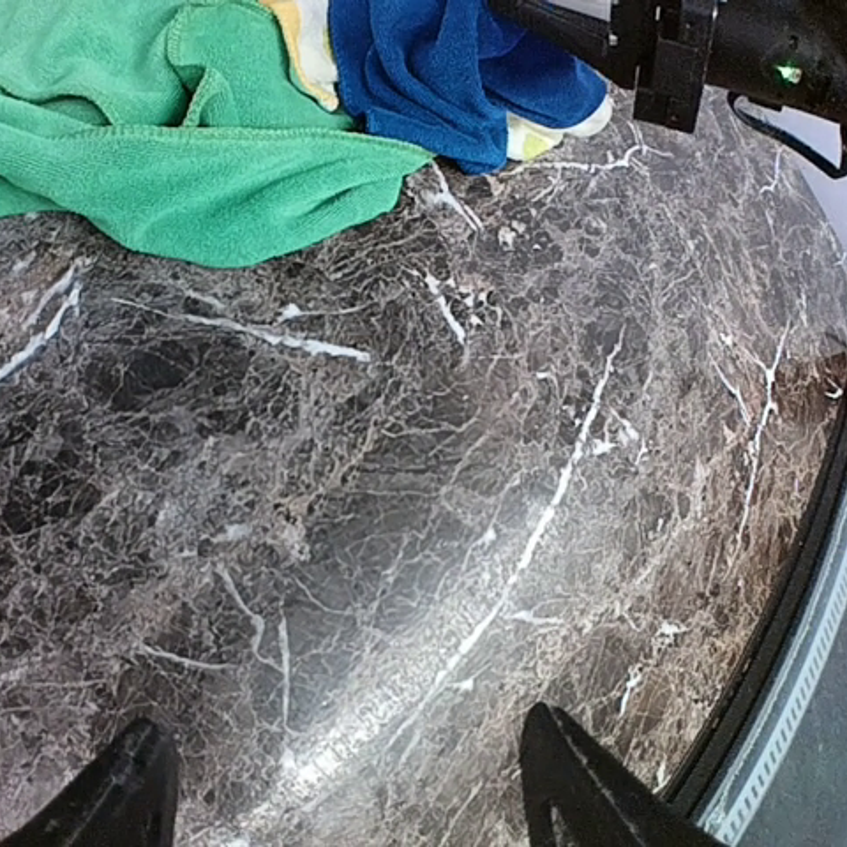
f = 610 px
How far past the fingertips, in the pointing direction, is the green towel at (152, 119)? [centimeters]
18.9 cm
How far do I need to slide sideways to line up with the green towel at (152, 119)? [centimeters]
left: 7.9 cm
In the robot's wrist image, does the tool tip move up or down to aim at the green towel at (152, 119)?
up
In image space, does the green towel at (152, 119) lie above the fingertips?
yes
